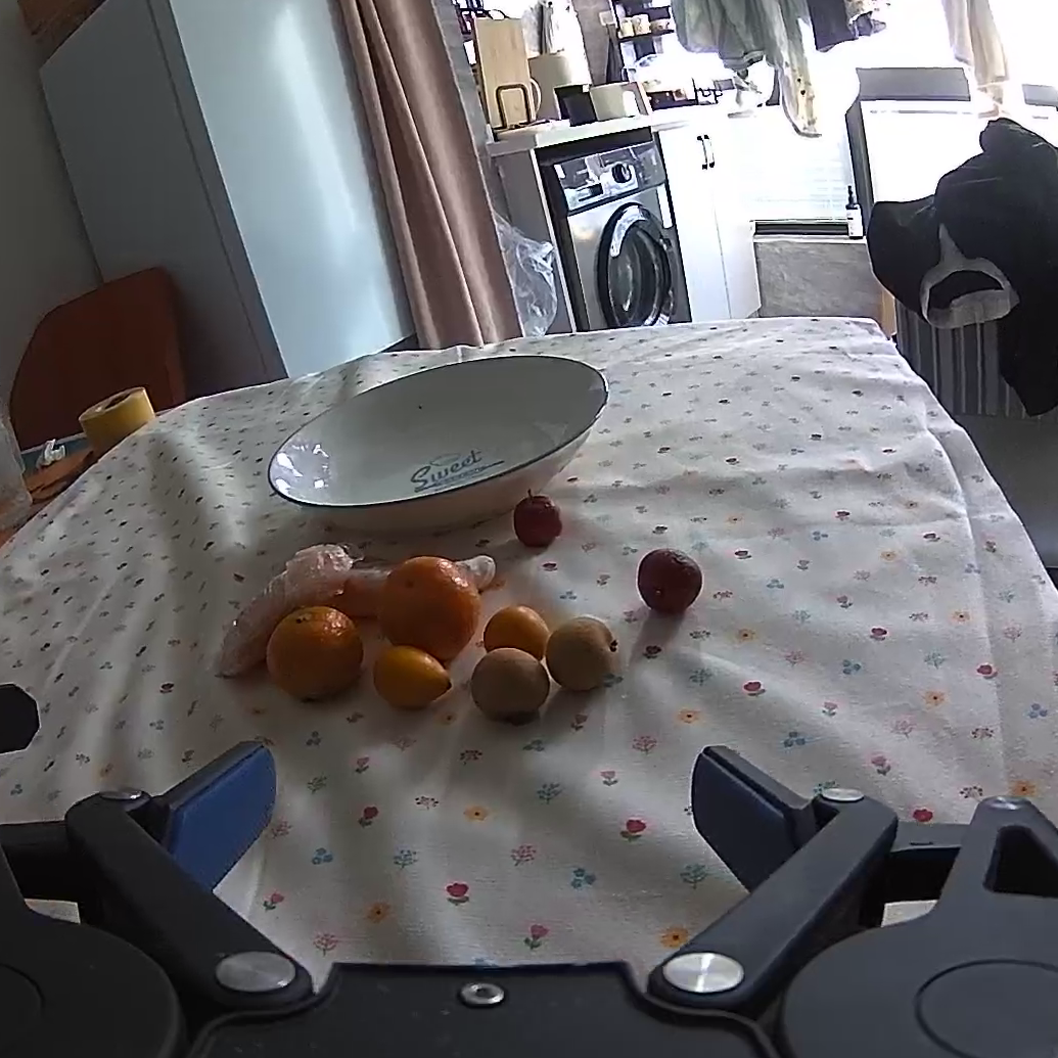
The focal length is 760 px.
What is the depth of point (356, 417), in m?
0.505
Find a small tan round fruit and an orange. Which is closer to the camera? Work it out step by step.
Small tan round fruit: pixel (507, 682), depth ≈ 26.7 cm
Orange: pixel (314, 650), depth ≈ 29.5 cm
Comparison: 26.7 < 29.5
Closer: small tan round fruit
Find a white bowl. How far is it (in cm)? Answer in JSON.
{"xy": [445, 447], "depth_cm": 48.6}
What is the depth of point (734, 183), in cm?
240.1
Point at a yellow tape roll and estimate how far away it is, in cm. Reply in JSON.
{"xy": [121, 414], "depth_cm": 70.8}
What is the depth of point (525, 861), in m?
0.217
